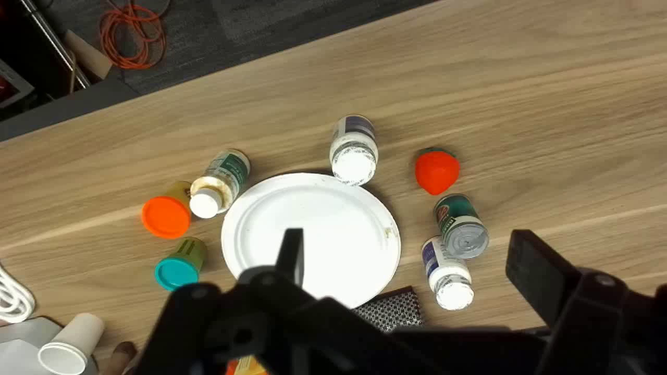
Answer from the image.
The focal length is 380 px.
**Question:** How wide does the hand have to open to take the white bottle at (216, 186) in inches? Reply in plain English.
**Answer:** I'd put it at 1.6 inches.

**Question:** How far into the scene is the teal-lidded container at (179, 267), counting from the camera in inches? Reply in plain English.
**Answer:** I'd estimate 17.7 inches.

**Question:** Please tell me the depth of the white bottle at (216, 186) as seen from the camera. (Unit: inches) Reply in plain English.
**Answer:** The depth is 14.4 inches.

